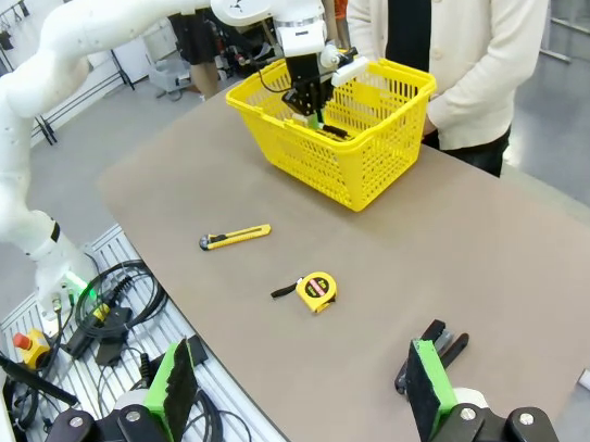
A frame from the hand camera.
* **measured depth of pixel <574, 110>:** 213 centimetres
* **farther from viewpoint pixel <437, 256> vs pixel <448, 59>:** Pixel <448, 59>
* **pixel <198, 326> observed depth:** 64 centimetres
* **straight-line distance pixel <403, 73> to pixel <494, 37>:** 19 centimetres
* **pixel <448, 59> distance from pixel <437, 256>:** 41 centimetres
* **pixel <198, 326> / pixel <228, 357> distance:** 9 centimetres
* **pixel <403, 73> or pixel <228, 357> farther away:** Pixel <403, 73>
